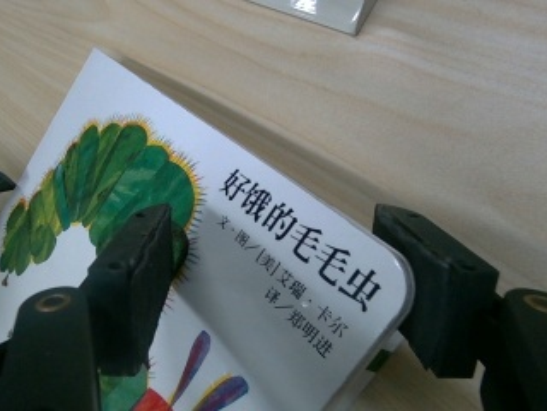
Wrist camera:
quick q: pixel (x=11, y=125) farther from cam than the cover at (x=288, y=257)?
yep

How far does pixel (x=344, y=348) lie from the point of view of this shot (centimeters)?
7.4 cm

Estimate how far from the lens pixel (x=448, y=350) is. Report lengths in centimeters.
7.3 cm

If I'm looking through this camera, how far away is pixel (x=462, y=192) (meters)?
0.124 m

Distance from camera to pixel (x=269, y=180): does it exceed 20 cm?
nope

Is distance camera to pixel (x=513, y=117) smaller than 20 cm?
yep

